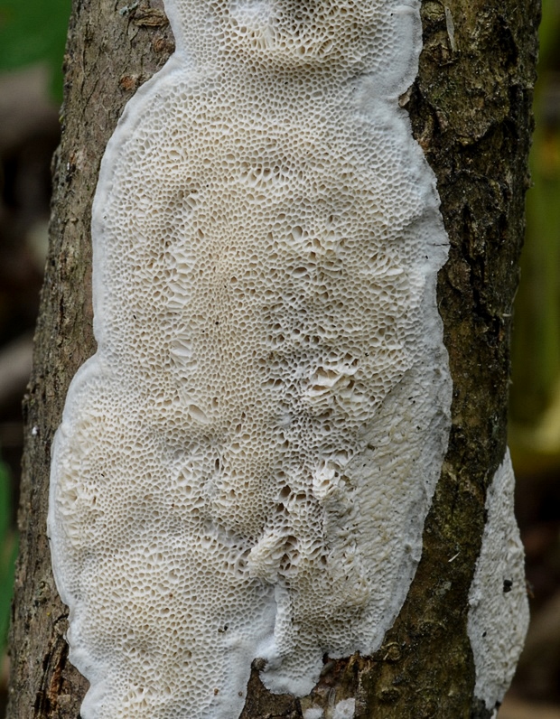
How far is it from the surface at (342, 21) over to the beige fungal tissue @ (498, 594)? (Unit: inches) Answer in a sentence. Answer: It comes to 2.7 inches.
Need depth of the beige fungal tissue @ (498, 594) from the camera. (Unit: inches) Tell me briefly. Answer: Roughly 5.2 inches from the viewpoint.
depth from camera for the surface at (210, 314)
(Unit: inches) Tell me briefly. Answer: Estimated at 4.7 inches.
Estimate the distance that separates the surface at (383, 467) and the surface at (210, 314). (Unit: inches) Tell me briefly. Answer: 1.0 inches
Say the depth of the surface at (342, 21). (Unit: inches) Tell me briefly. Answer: Around 4.5 inches.
